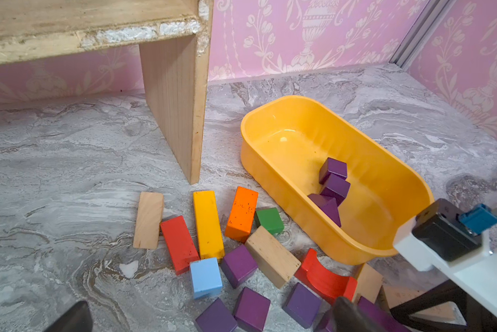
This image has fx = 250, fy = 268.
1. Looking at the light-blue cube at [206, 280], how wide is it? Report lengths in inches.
1.2
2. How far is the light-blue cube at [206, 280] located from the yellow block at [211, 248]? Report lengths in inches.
1.6
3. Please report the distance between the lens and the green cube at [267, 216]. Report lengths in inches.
12.7
